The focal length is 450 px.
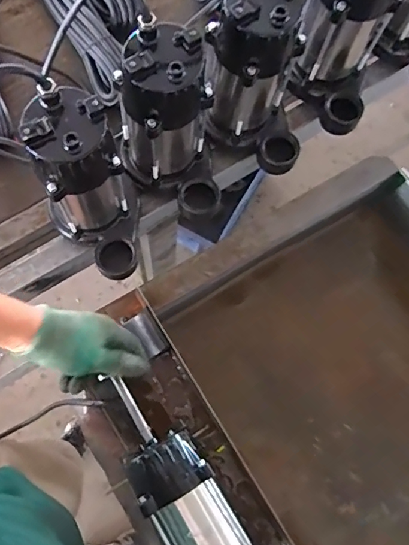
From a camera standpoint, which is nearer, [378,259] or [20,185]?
[20,185]

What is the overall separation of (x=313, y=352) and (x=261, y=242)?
0.965 ft

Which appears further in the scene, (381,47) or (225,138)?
(381,47)

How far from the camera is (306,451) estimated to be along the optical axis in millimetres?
756

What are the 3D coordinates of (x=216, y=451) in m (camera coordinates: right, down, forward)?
(0.014, 0.229, 0.559)

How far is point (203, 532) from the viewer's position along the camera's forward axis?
0.443 meters

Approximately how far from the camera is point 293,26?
1.654ft

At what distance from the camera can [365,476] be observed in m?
0.713

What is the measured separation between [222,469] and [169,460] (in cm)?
12.3

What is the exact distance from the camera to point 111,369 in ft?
1.528

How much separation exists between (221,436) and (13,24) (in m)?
0.697

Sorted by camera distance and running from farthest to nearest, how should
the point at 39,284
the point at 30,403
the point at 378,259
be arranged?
the point at 30,403 > the point at 378,259 > the point at 39,284

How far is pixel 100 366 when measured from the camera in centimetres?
46.0

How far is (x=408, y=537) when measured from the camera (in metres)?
0.718

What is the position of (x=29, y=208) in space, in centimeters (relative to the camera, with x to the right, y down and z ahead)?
(-24.9, -8.9, 62.3)

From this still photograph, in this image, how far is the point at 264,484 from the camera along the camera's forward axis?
661mm

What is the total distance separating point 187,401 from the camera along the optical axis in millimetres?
571

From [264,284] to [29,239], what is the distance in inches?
17.40

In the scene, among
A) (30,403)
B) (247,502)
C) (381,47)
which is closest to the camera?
(247,502)

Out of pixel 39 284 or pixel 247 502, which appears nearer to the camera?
pixel 247 502

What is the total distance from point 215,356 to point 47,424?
27.60 inches

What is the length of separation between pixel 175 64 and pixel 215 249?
0.251 metres

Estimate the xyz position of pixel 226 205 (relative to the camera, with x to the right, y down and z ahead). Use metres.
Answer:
(0.065, -0.208, 1.457)
